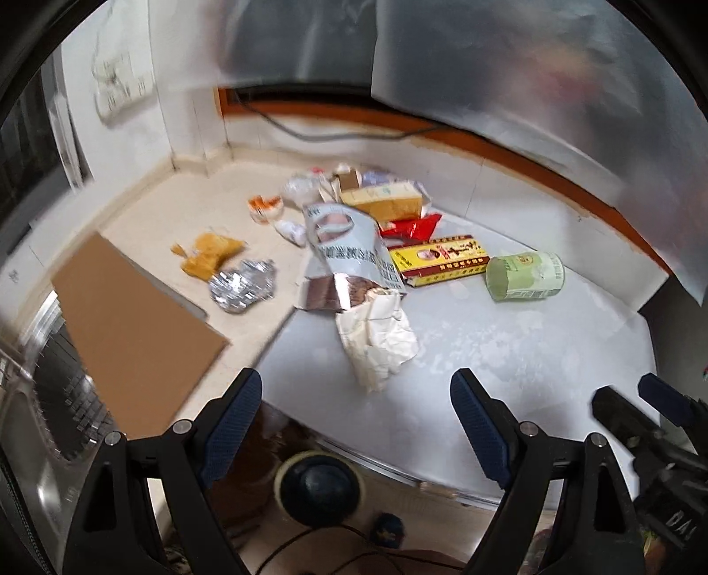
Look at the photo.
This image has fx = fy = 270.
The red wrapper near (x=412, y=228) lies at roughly 339 mm from the camera.
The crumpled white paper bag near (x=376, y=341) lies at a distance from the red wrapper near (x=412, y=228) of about 177 mm.
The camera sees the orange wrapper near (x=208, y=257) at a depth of 298 mm.
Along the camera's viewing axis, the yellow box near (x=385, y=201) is 342 mm out.
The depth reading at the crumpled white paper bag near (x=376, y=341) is 228 mm.
